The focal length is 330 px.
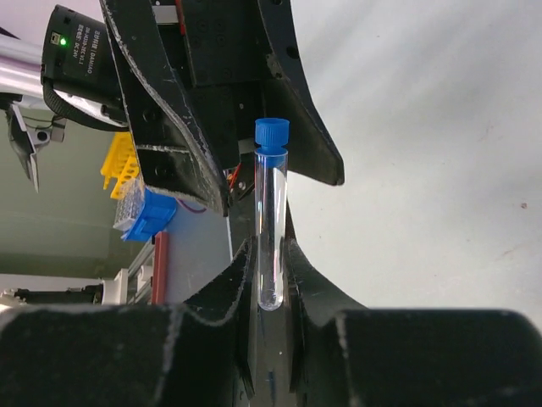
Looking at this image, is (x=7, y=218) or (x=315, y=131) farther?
(x=7, y=218)

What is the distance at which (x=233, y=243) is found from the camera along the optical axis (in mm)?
585

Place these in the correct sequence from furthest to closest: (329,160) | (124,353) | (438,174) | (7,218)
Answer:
1. (7,218)
2. (438,174)
3. (329,160)
4. (124,353)

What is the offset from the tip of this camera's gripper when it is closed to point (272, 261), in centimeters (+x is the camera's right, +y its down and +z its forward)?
(0.0, 0.8, -0.2)

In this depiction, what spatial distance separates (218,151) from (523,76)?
0.802ft

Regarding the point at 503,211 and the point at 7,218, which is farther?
the point at 7,218

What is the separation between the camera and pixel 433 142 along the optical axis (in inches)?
12.21

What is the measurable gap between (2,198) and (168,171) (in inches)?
80.15

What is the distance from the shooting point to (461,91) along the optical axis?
0.972 feet

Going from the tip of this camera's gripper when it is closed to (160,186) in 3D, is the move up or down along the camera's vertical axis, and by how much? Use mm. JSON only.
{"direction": "up", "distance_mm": 28}

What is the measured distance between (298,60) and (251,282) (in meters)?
0.135

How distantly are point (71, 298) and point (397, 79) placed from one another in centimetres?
113.5

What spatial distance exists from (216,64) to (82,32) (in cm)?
10.6

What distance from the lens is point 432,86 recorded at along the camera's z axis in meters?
0.321

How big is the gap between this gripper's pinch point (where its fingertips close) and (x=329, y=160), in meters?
0.047

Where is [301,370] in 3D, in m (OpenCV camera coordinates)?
(0.005, 0.031, 0.063)

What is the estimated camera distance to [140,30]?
0.155 meters

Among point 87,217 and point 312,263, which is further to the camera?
point 87,217

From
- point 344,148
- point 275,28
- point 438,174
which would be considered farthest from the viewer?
point 344,148

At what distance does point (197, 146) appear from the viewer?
0.140 meters

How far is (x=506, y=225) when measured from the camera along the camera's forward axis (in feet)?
0.812

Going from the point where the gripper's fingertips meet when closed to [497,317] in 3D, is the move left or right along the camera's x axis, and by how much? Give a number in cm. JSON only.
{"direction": "right", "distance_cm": 2.4}

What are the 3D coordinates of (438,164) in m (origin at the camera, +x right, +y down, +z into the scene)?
(0.150, -0.037, 0.302)

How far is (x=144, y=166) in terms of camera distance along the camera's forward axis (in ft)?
0.600

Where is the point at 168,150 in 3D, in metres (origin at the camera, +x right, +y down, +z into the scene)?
(-0.057, -0.030, 0.178)

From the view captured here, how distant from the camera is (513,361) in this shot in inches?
1.20
